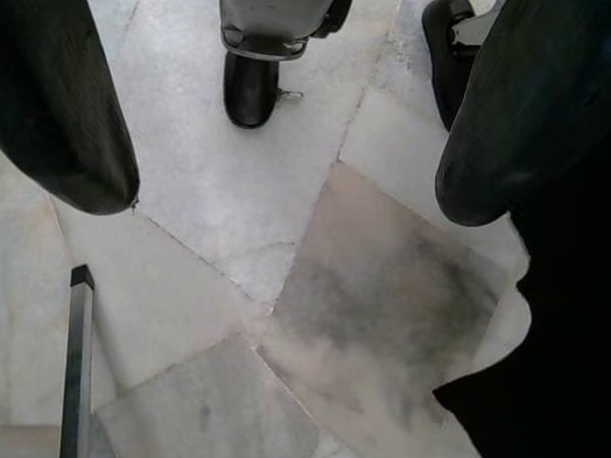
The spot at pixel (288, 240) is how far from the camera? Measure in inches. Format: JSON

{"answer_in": 23.7}

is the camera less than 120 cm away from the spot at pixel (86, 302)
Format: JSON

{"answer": true}

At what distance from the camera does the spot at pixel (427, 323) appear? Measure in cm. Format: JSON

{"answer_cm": 63.3}

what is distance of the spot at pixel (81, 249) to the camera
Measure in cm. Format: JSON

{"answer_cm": 58.2}

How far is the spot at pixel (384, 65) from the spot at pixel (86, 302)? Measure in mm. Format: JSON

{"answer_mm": 462}

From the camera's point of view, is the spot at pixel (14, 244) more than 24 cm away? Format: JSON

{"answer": true}

